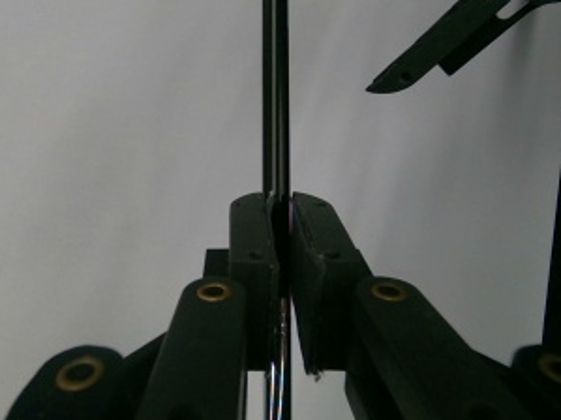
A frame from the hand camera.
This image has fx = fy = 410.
Question: what is distance of pixel (203, 364) to the camera
Use a full sentence.
Answer: Pixel (203, 364) appears at a camera distance of 0.056 m.

Question: Not the pixel distance, the real one: how far is pixel (385, 407) from pixel (526, 169)? Use a full sentence.
Answer: The segment joining pixel (385, 407) and pixel (526, 169) has a length of 0.225 m.

Question: Pixel (526, 169): less than 0.1 m from camera? Write 1 for yes and 0 for no.
Answer: 0

